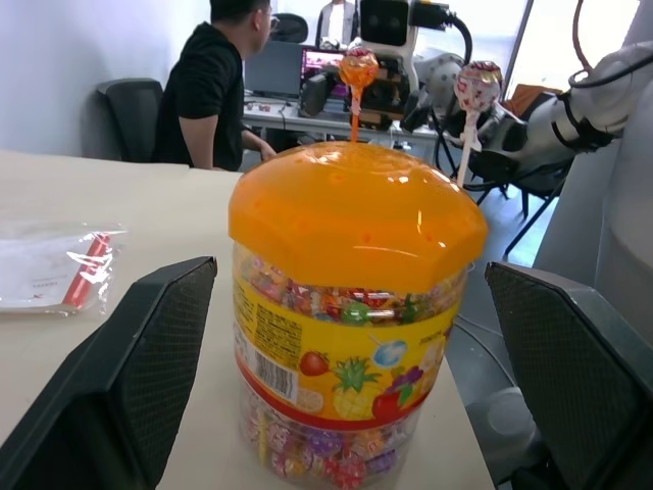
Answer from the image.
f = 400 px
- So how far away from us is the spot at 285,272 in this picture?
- 16.7 centimeters.
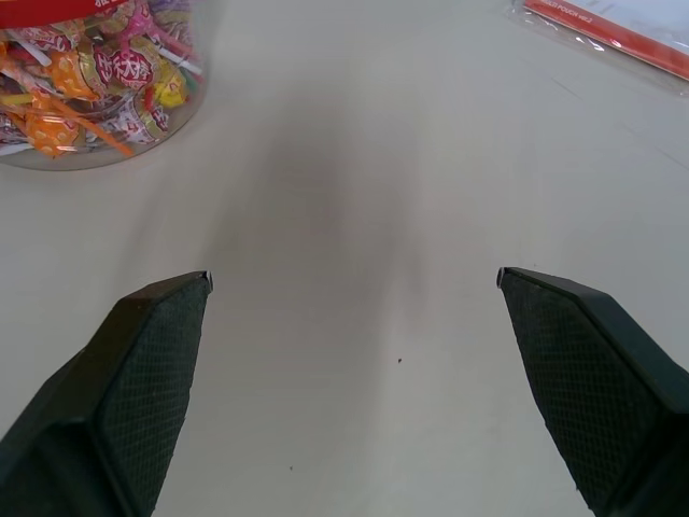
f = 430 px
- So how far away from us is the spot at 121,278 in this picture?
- 19.5 centimeters.
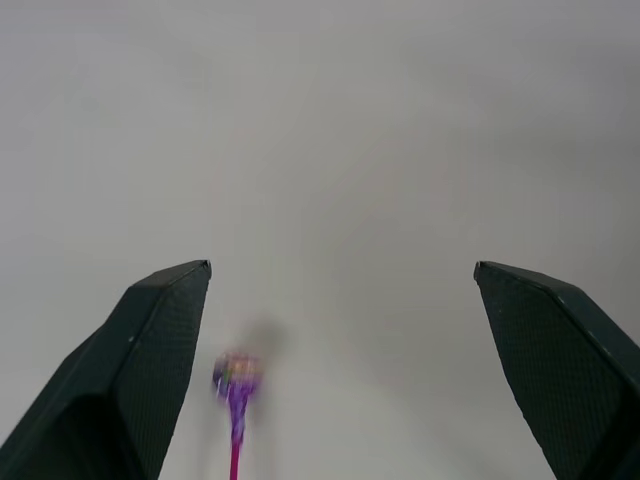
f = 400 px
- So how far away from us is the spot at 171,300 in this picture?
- 7.4 centimeters.
